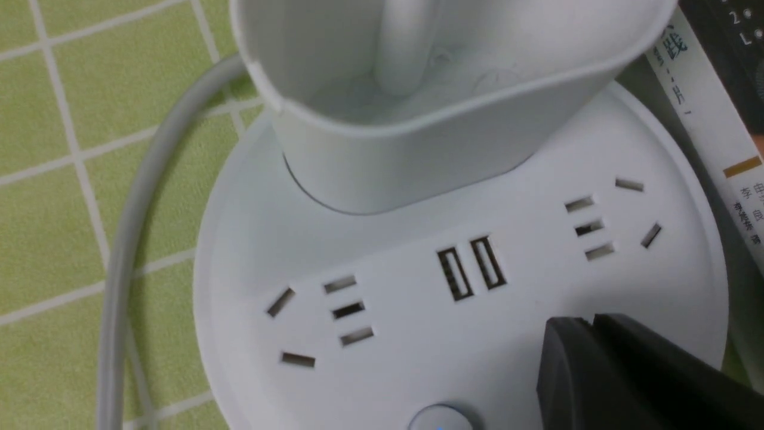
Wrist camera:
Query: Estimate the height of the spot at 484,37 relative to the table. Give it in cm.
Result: Approximately 3.0 cm
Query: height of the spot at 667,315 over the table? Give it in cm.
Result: Approximately 2.5 cm
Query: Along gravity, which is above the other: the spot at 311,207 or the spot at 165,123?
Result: The spot at 311,207
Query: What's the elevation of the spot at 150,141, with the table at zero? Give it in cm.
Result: Approximately 0.0 cm
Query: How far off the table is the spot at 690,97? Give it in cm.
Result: Approximately 2.5 cm
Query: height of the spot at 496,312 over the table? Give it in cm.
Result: Approximately 2.7 cm
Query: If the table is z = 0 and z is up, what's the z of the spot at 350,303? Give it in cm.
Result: Approximately 2.8 cm
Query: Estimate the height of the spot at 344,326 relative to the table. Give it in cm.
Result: Approximately 2.8 cm
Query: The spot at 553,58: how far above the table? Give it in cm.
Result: Approximately 3.9 cm
